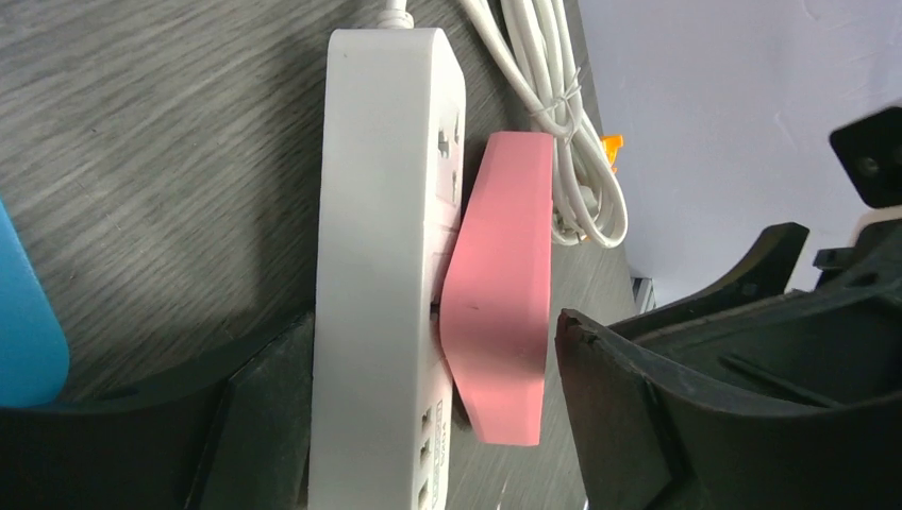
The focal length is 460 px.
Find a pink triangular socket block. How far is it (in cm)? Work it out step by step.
Pixel: (496, 292)
Endpoints: (444, 285), (549, 290)
Size in the image = sqrt((549 - 444)^2 + (290 - 285)^2) = 105 px
Physical size: about 3.3 cm
Distance = focal length * physical size / size in the image = 460 * 3.3 / 105 = 14.5 cm
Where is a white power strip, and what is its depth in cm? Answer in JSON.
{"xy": [396, 92], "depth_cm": 12.2}
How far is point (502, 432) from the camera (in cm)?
18.7
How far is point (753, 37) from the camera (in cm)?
33.9
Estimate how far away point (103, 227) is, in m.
0.101
